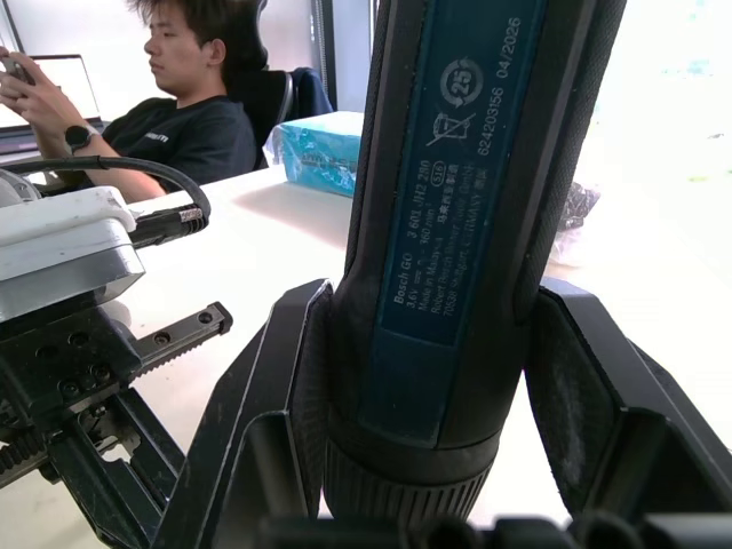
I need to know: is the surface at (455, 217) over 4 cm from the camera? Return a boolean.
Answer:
True
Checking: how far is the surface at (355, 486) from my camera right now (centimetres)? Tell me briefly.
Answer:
The surface at (355, 486) appears at a camera distance of 8.8 cm.
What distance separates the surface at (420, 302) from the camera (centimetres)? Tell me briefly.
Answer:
The range from the camera to the surface at (420, 302) is 7.1 cm.
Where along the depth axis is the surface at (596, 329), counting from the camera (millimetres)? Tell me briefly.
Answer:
The surface at (596, 329) sits 67 mm from the camera.
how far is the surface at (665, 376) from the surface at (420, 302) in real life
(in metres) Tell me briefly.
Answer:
Straight-line distance, the surface at (420, 302) to the surface at (665, 376): 0.036 m.
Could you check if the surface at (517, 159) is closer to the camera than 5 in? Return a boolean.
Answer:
True
